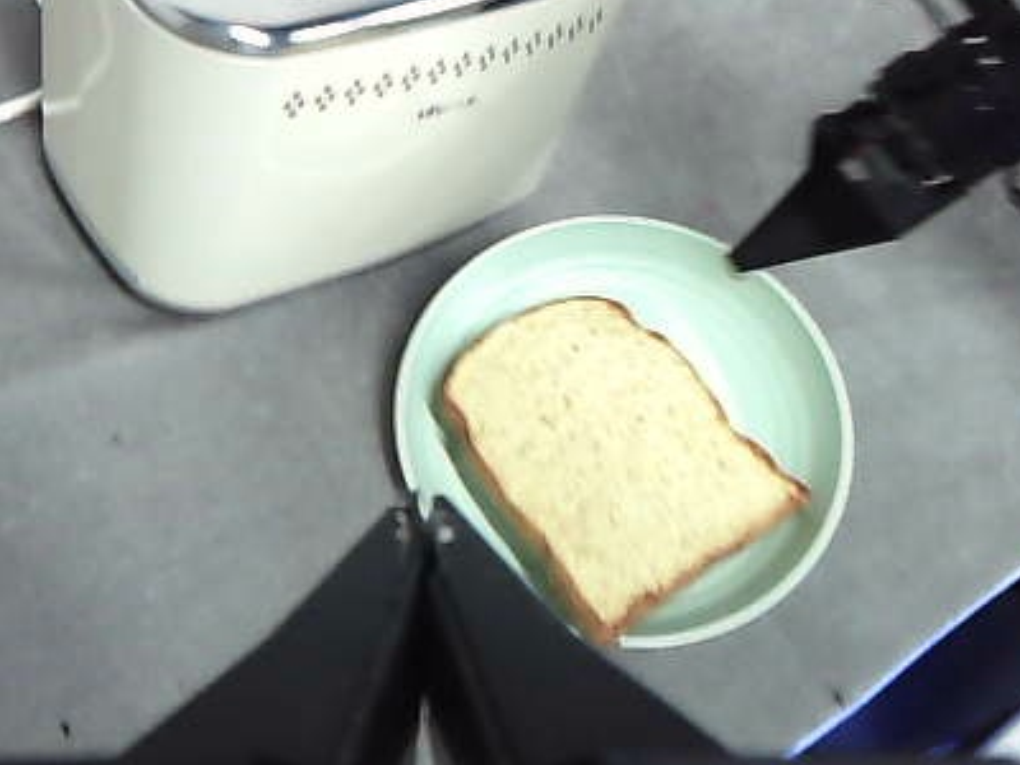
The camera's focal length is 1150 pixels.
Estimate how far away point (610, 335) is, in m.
0.56
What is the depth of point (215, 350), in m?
0.54
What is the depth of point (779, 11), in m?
0.83
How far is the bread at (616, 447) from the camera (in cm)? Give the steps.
Actual size ≈ 14.4 cm
Edge pixels: (522, 313), (703, 570)
Apparent size = √((703 - 522)² + (570 - 313)²) = 314 px
Depth = focal length × actual size / apparent size = 1150 × 14.4 / 314 = 52.7 cm
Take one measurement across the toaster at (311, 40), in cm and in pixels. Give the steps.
Actual size ≈ 25.1 cm
Edge pixels: (43, 66), (614, 11)
Apparent size = √((614 - 43)² + (66 - 11)²) = 574 px
